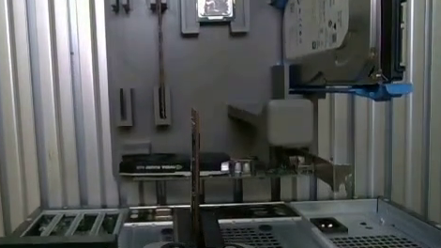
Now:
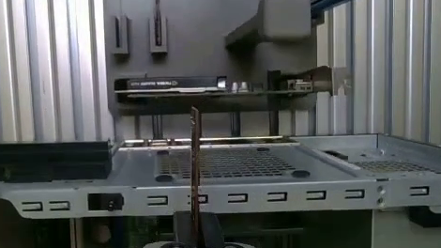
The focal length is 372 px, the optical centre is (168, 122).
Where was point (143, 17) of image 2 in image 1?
[147, 86]
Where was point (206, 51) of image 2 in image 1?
[210, 119]
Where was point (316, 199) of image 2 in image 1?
out of view
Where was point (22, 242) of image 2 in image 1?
out of view
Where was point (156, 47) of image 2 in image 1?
[160, 120]
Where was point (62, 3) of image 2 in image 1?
[67, 72]
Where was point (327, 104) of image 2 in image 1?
hidden
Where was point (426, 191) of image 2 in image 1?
out of view
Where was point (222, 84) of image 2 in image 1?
[226, 166]
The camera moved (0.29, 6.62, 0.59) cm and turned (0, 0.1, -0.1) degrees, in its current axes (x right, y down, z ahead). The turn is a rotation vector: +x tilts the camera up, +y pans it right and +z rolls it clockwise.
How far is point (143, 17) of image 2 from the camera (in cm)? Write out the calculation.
Same point in image 1: (147, 86)
Lens distortion: small
Corrected for the turn = (147, 86) rotated by (0, -0.1, 0.1) degrees = (146, 86)
Disparity in y = 86 - 17 = 69 px
Pixels from centre = 86 - 122 = -36 px
Depth = (focal length · move down - pixels from centre · move ahead) / disparity = (372 · 6.62 - (-36) · 0.59) / 69 = (2462.64 - (-21.24)) / 69 = 2483.88 / 69 = 36.0 cm
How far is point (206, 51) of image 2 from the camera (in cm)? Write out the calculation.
Same point in image 1: (210, 119)
Lens distortion: small
Corrected for the turn = (210, 119) rotated by (0, -0.1, 0.1) degrees = (209, 119)
Disparity in y = 119 - 51 = 68 px
Pixels from centre = 119 - 122 = -3 px
Depth = (focal length · move down - pixels from centre · move ahead) / disparity = (372 · 6.62 - (-3) · 0.59) / 68 = (2462.64 - (-1.77)) / 68 = 2464.41 / 68 = 36.2 cm
